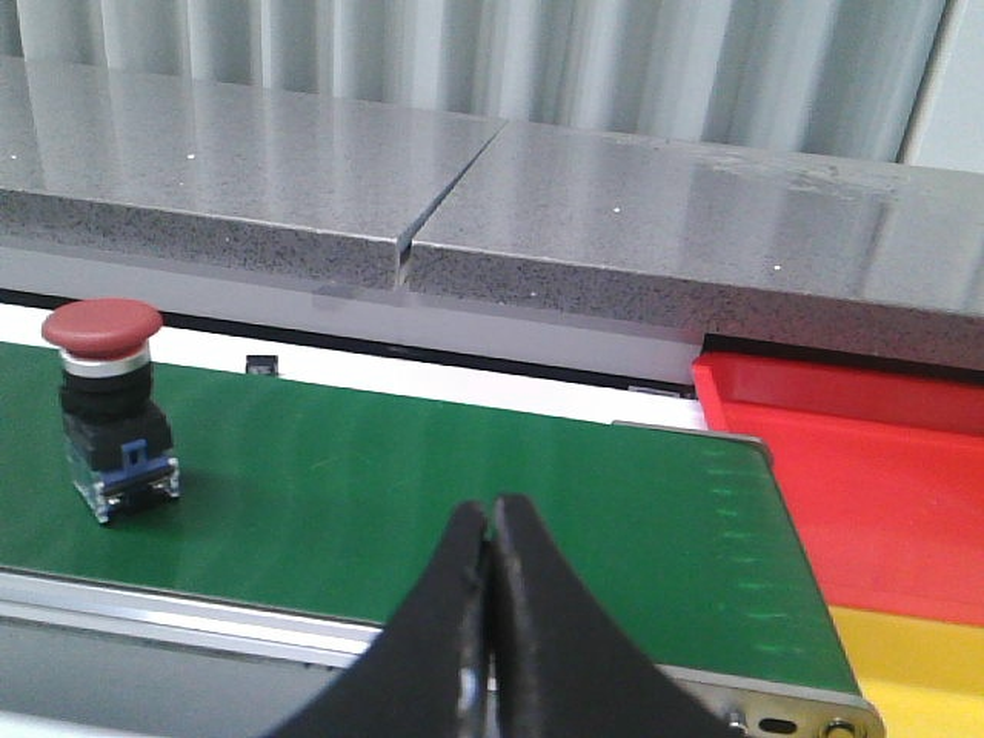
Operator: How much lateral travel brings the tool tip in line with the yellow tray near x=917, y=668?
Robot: It's 7.1 inches to the right.
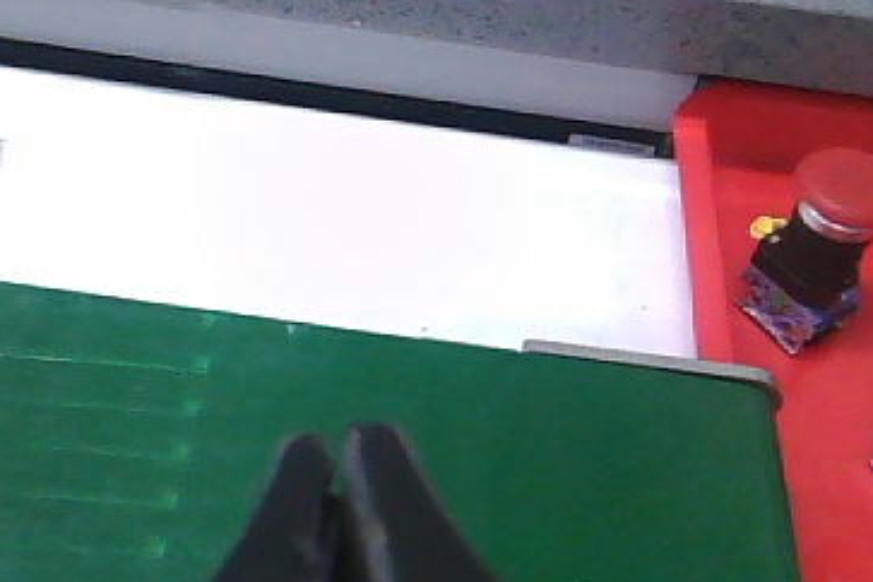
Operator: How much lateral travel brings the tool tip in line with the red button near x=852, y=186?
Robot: It's 6.9 inches to the right.
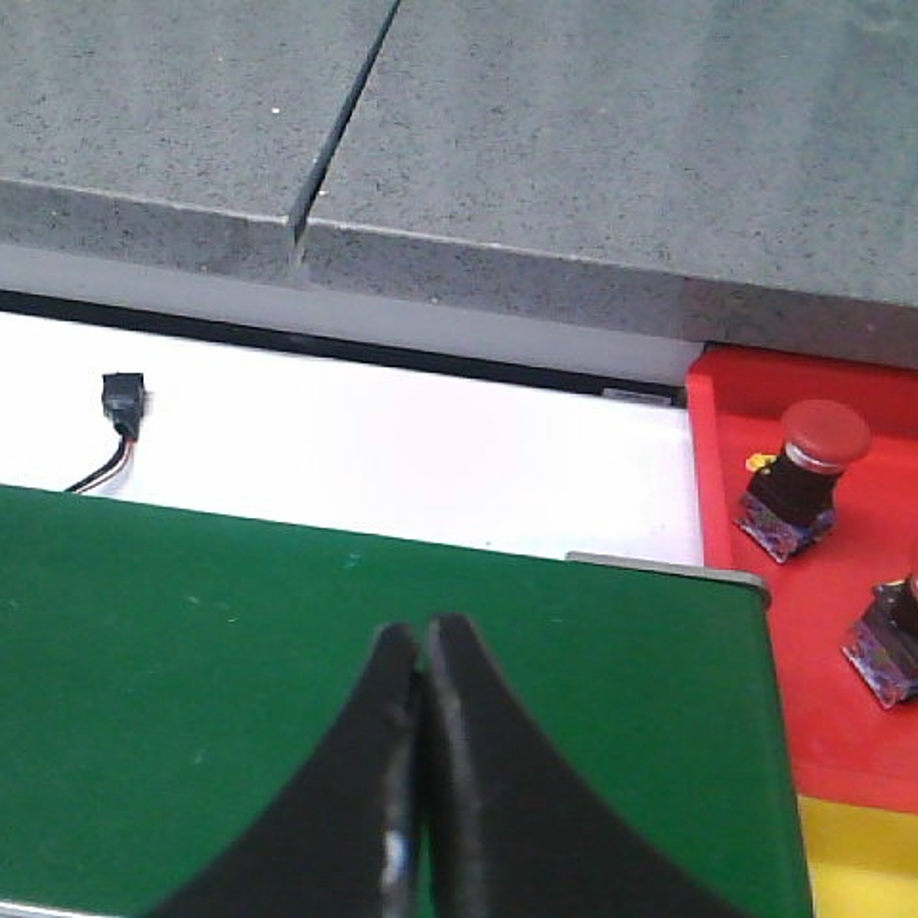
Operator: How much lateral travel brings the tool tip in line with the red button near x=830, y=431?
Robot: It's 7.0 inches to the right.
